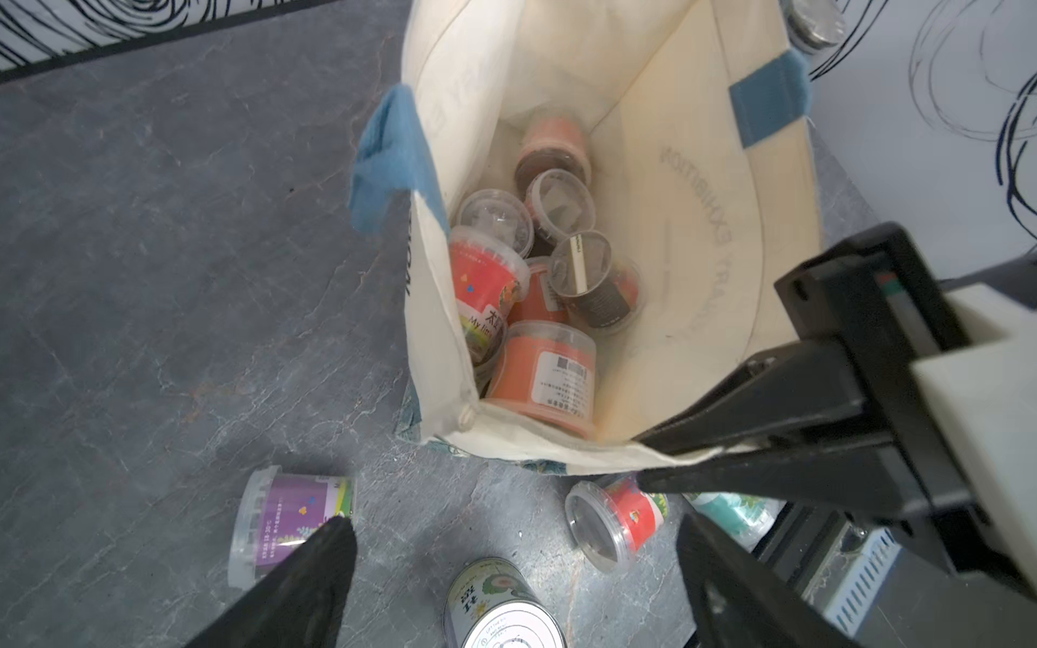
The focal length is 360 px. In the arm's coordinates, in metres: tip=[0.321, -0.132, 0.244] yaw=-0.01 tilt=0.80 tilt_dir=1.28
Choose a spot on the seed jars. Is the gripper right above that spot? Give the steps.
Seed jars: pixel (546, 376)
Going straight down, the gripper lands at: (440, 469)
Offset right in the image ≈ 0.048 m
Offset up in the image ≈ 0.056 m
Image right, in the arm's axes = (cos(yaw), sin(yaw)) = (cos(-0.01), sin(-0.01)) = (1.000, -0.010)
Image up, in the arm's axes = (-sin(yaw), cos(yaw)) = (0.010, 1.000)
Move = offset right * image right + offset up * image up = 0.048 * (1.000, -0.010) + 0.056 * (0.010, 1.000) = (0.049, 0.056) m
Goal = tip + move = (0.321, -0.132) + (0.049, 0.056) = (0.370, -0.076) m
Length of the move = sqrt(0.049^2 + 0.056^2) = 0.074 m
Lined up (within 0.02 m)? 0.074 >= 0.02, so no
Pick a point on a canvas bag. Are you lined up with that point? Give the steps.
Canvas bag: pixel (700, 225)
Going straight down, the gripper lands at: (440, 469)
Offset right in the image ≈ 0.154 m
Offset up in the image ≈ 0.155 m
Image right, in the arm's axes = (cos(yaw), sin(yaw)) = (cos(-0.01), sin(-0.01)) = (1.000, -0.010)
Image up, in the arm's axes = (-sin(yaw), cos(yaw)) = (0.010, 1.000)
Move = offset right * image right + offset up * image up = 0.154 * (1.000, -0.010) + 0.155 * (0.010, 1.000) = (0.156, 0.153) m
Goal = tip + move = (0.321, -0.132) + (0.156, 0.153) = (0.477, 0.021) m
Length of the move = sqrt(0.156^2 + 0.153^2) = 0.219 m
Lined up (within 0.02 m)? 0.219 >= 0.02, so no
